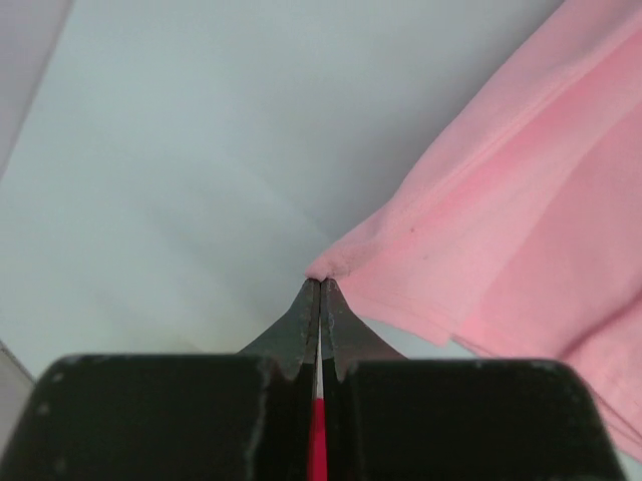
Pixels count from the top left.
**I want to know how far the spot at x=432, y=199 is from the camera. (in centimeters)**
roughly 19.5 cm

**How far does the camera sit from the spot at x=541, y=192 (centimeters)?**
roughly 21.7 cm

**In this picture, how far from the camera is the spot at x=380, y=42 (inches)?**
roughly 10.2 in

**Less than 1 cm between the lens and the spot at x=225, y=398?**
nope

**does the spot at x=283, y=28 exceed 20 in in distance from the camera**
nope

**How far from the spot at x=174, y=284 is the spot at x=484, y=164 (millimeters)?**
roughly 258 mm

